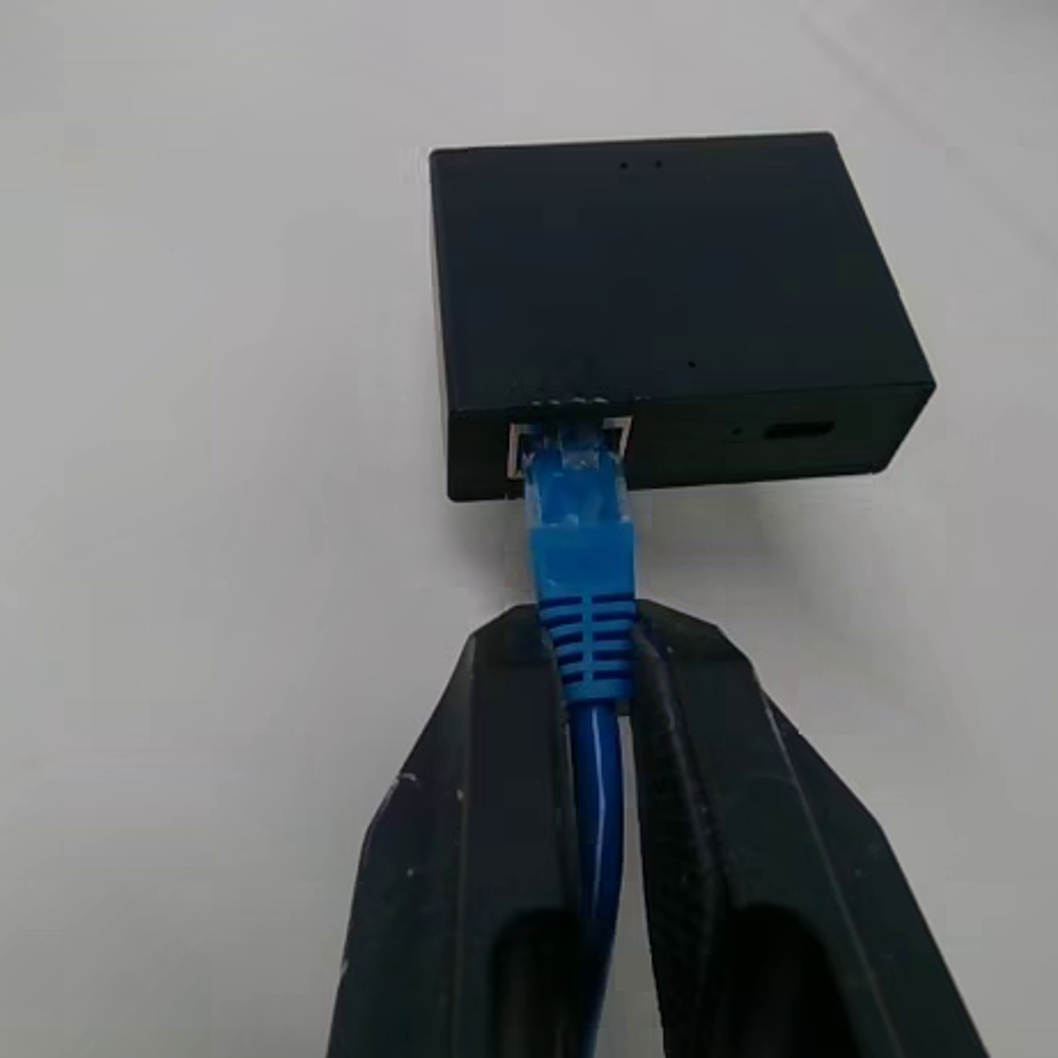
Please work out how wide the small black box is. 5.5 cm or so.
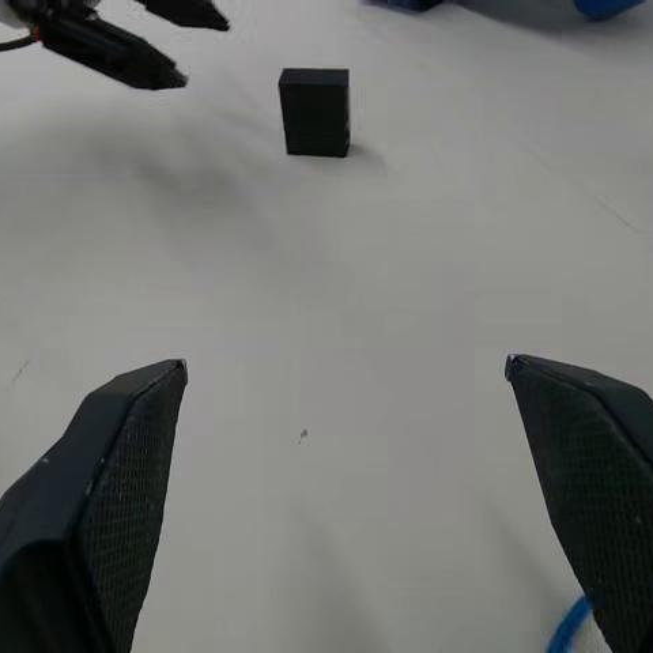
Please work out how wide the box is. 4.3 cm or so.
